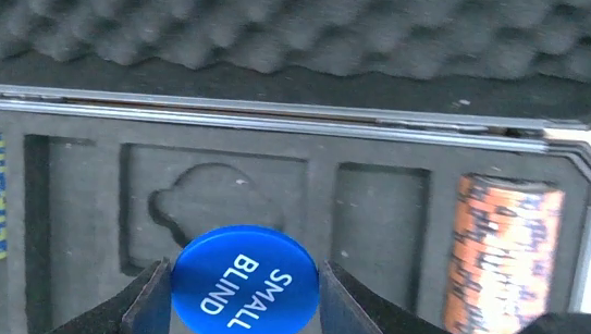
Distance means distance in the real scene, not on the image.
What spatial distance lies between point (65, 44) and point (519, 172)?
0.680ft

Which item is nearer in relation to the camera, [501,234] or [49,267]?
[501,234]

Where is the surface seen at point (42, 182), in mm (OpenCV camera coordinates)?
(-136, 8, 243)

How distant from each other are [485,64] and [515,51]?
0.011 m

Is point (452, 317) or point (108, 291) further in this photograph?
point (108, 291)

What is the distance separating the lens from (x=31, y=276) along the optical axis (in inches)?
9.59

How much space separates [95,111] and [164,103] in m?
0.036

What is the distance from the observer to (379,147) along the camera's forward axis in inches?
8.15

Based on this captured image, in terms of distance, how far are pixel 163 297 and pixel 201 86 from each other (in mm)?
119

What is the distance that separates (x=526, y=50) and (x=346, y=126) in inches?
2.94

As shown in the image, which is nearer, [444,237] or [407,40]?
[407,40]

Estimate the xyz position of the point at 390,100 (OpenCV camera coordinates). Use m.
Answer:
(0.039, -0.028, 0.200)

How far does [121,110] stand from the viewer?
216mm

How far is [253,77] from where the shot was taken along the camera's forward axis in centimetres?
20.8

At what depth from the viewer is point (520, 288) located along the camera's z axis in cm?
19.8

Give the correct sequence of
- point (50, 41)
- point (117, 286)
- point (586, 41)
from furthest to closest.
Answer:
1. point (117, 286)
2. point (50, 41)
3. point (586, 41)

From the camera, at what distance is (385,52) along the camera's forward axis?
0.194 m

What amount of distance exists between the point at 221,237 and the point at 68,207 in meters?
0.153

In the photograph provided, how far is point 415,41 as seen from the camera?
0.191m

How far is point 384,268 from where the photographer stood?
0.239 meters

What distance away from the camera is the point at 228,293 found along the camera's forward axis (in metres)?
0.149

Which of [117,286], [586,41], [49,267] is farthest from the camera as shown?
[49,267]

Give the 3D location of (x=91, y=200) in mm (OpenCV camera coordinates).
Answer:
(-111, 18, 248)
